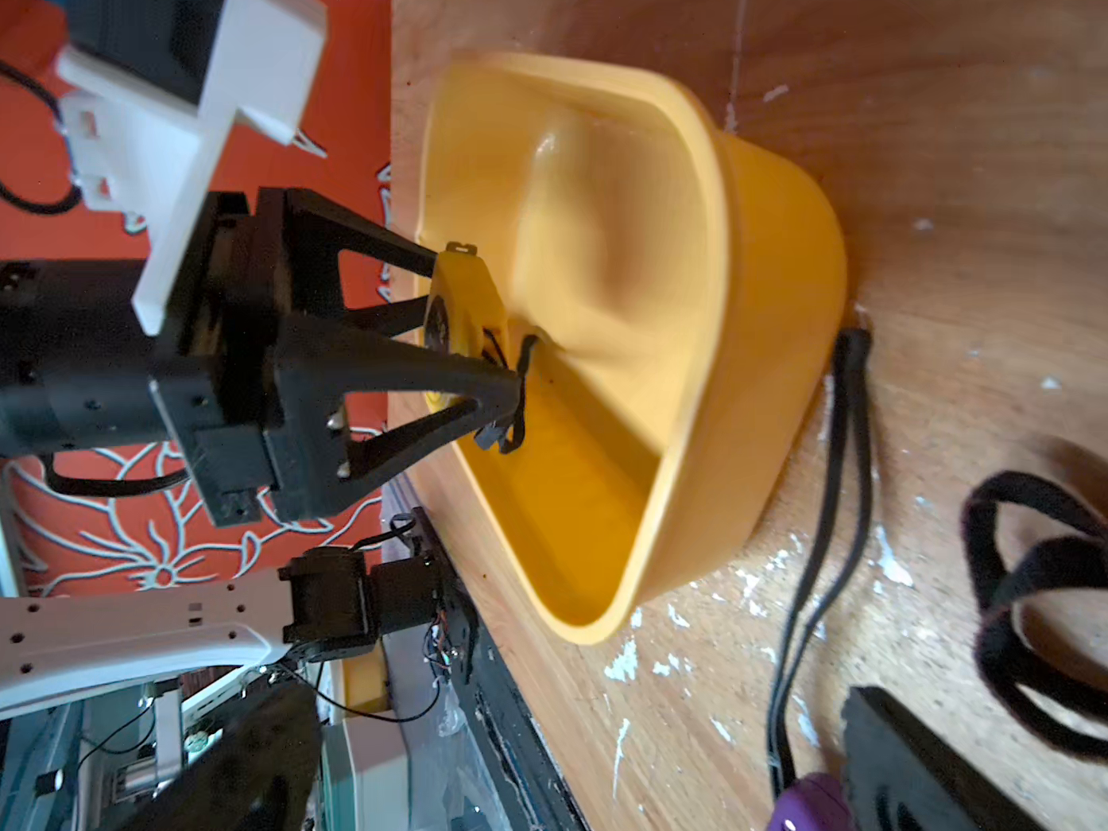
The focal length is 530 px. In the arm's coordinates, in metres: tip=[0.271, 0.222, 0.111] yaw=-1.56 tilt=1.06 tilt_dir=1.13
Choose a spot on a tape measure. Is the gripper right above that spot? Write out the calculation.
Tape measure: at (457, 297)
Going straight down, the gripper lands at: (902, 596)
Gap right in the picture ≈ -0.119 m
Gap up in the picture ≈ 0.083 m
Picture right, in the arm's axes = (cos(yaw), sin(yaw)) = (cos(-1.56), sin(-1.56)) = (0.011, -1.000)
Picture up, in the arm's axes = (-sin(yaw), cos(yaw)) = (1.000, 0.011)
Move = gap right × picture right + gap up × picture up = -0.119 × (0.011, -1.000) + 0.083 × (1.000, 0.011) = (0.082, 0.120) m
New position = tip + move = (0.271, 0.222) + (0.082, 0.120) = (0.353, 0.342) m
Distance to move = √(0.082² + 0.120²) = 0.145 m
Lined up (within 0.02 m)? 0.145 ≥ 0.02, so no
